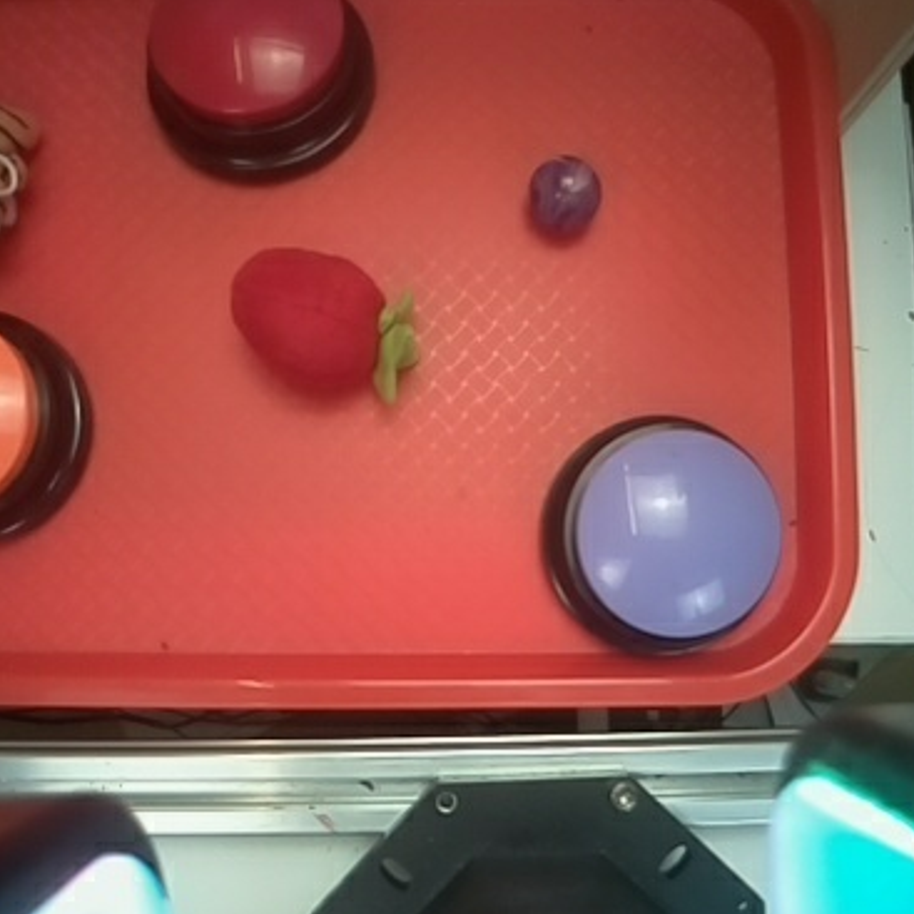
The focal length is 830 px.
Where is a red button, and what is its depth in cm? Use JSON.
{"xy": [260, 48], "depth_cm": 25.5}
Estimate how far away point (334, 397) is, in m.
0.284
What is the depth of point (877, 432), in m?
0.301
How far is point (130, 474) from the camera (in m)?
0.280
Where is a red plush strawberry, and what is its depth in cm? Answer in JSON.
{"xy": [315, 320], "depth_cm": 25.9}
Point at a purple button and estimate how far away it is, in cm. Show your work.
Position in the image: (671, 534)
Endpoints: (556, 536), (783, 536)
Size in the image = 783 - 556 = 227 px
Real size ≈ 7.2 cm
Distance = focal length · real size / size in the image = 830 · 7.2 / 227 = 26.3 cm
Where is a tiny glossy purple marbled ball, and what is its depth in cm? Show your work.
Position in the image: (566, 193)
Endpoints: (565, 158), (565, 242)
Size in the image = 242 - 158 = 84 px
Real size ≈ 2.8 cm
Distance = focal length · real size / size in the image = 830 · 2.8 / 84 = 27.7 cm
